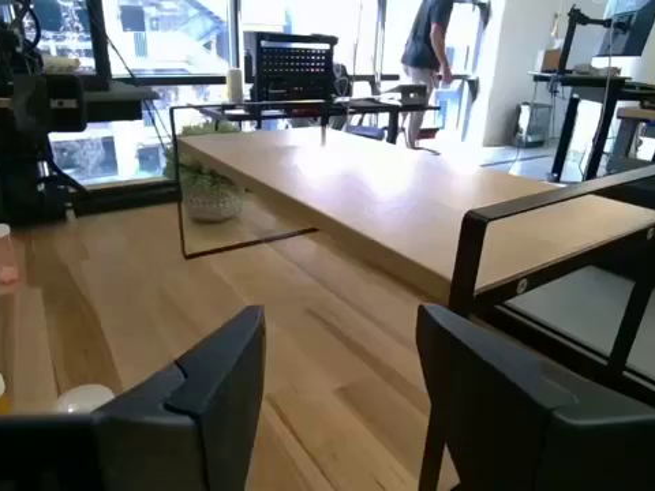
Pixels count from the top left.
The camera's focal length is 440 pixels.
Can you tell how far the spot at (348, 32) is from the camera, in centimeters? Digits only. 416.9
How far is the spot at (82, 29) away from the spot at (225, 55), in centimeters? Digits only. 219.9
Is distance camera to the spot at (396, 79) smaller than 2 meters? no
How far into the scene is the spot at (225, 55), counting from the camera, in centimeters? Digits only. 352.7
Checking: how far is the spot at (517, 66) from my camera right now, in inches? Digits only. 193.2
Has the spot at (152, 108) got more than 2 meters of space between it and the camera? no
